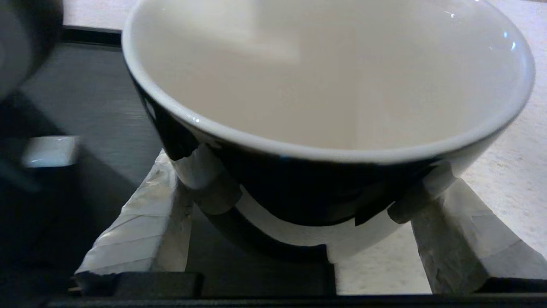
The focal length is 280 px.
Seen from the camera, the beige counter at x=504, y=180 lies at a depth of 18.4 cm.
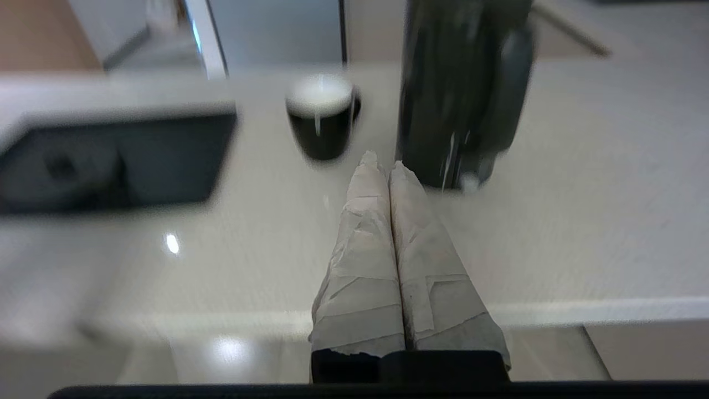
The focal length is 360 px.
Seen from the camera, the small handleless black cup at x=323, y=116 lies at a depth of 42.1 cm.
